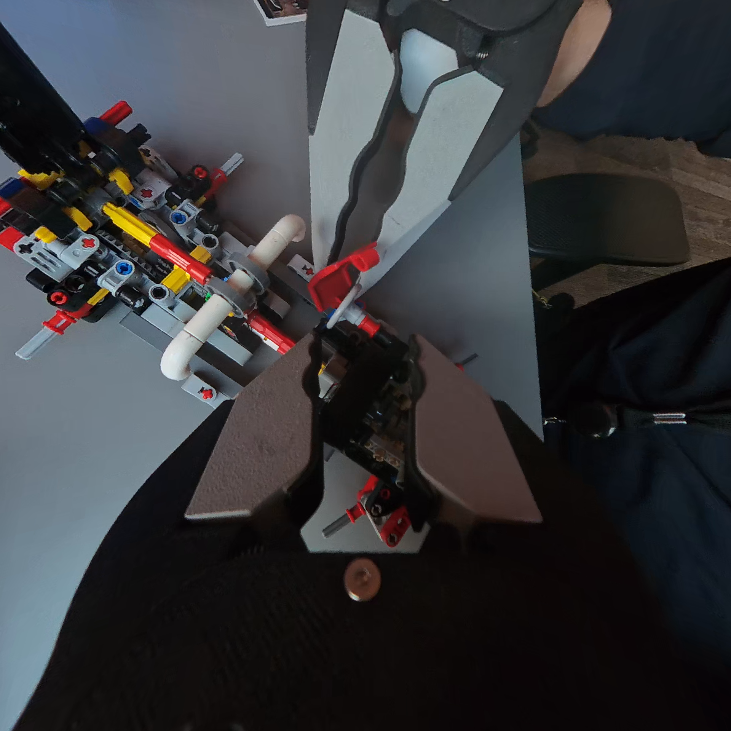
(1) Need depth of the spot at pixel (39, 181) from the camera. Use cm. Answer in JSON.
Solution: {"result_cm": 10.9}
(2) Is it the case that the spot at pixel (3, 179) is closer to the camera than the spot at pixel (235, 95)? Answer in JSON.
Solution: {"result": true}
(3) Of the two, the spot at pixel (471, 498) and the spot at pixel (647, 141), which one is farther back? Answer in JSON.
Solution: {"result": "spot at pixel (647, 141)"}
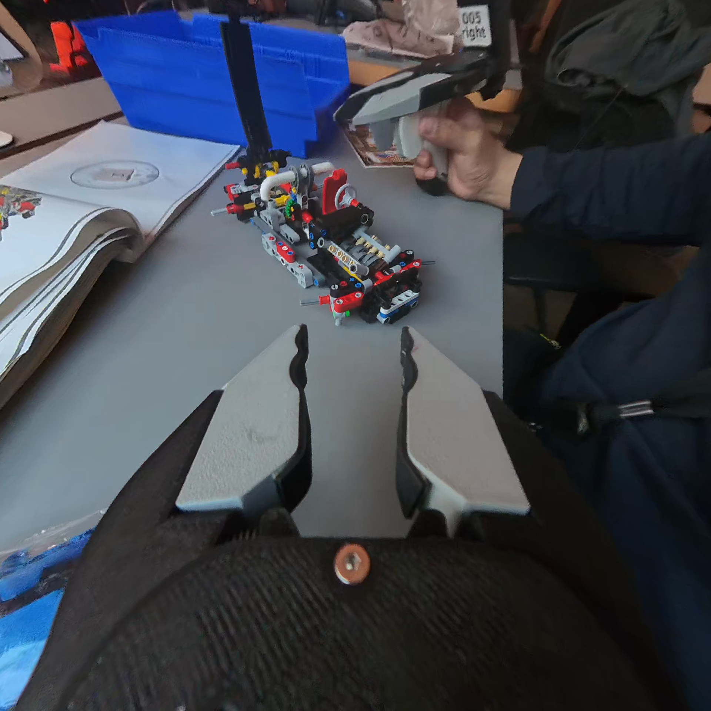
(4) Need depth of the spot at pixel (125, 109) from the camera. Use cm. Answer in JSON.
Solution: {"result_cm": 41.4}
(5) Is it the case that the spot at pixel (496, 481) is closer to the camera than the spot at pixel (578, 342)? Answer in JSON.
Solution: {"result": true}
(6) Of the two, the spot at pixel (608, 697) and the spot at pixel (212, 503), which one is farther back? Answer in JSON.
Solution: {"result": "spot at pixel (212, 503)"}
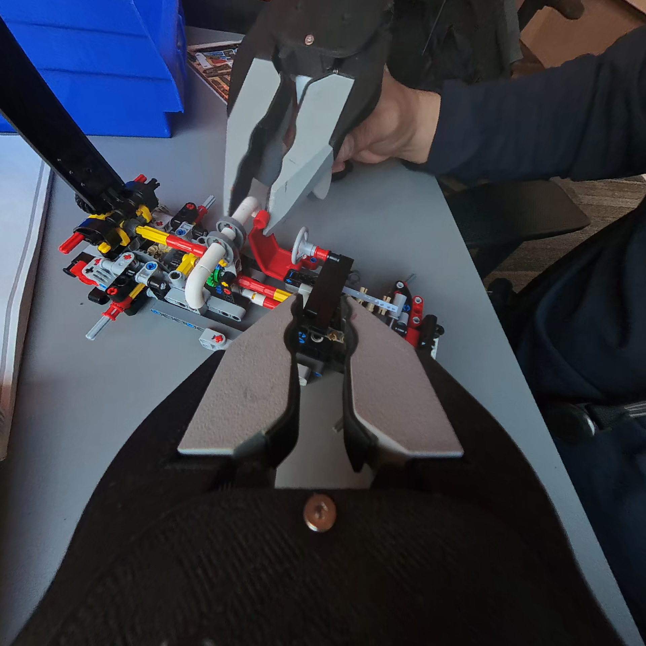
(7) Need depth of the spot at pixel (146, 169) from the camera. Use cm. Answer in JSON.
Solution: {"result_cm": 24.3}
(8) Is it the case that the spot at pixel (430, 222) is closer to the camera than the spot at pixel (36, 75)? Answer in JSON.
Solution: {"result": false}
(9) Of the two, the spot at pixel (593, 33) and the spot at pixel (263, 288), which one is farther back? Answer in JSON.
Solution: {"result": "spot at pixel (593, 33)"}
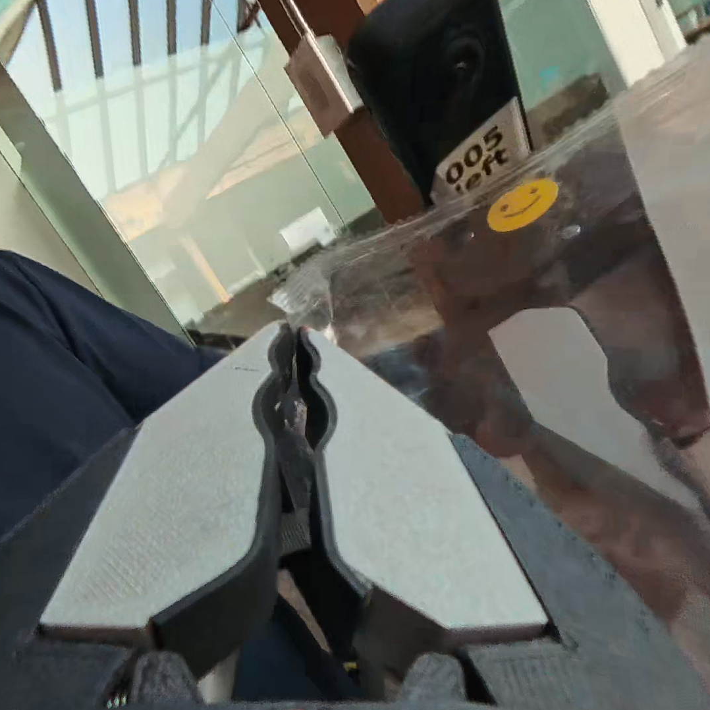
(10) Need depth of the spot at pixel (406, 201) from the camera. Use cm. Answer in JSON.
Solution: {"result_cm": 85.0}
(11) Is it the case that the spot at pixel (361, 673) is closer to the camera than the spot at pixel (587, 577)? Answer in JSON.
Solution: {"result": false}
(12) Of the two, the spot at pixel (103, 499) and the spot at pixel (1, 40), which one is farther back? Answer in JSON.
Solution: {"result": "spot at pixel (1, 40)"}
